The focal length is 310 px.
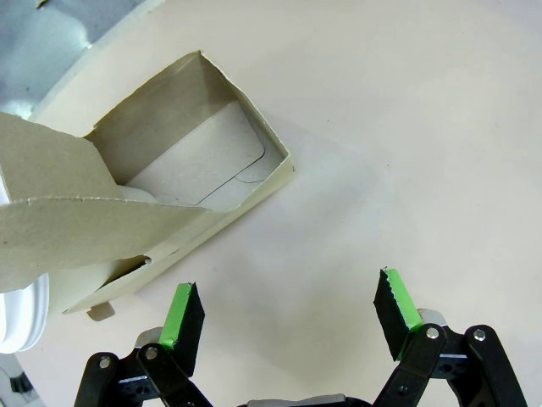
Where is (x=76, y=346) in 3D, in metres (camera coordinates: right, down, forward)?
(-0.210, 0.149, 0.261)

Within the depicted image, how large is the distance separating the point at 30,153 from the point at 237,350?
0.692ft

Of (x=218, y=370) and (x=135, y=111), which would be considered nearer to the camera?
(x=135, y=111)

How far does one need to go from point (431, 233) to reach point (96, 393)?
239 millimetres

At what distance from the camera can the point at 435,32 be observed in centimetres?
22.9

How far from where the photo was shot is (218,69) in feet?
0.558

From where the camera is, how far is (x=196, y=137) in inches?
9.97

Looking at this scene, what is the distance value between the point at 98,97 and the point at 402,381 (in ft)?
1.113

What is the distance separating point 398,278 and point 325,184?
0.128m

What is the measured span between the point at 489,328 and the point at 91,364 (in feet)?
0.439

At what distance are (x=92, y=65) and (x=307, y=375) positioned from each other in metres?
0.380

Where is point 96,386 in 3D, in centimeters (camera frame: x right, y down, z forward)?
(-5.4, 5.5, 7.3)

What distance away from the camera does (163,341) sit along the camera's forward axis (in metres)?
0.094

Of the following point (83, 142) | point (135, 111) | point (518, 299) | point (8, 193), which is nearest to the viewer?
point (8, 193)

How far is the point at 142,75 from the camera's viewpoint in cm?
26.6

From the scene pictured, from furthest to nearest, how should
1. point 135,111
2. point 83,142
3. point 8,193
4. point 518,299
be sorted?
point 518,299 > point 135,111 > point 83,142 > point 8,193

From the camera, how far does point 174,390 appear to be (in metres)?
0.075

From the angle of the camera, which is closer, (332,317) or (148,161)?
(332,317)

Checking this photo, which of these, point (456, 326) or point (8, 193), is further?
point (456, 326)

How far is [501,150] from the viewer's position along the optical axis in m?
0.215

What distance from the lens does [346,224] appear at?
232mm

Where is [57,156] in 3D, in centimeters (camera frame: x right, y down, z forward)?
(-10.2, -2.5, 12.0)

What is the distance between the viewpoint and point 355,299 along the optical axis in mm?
227
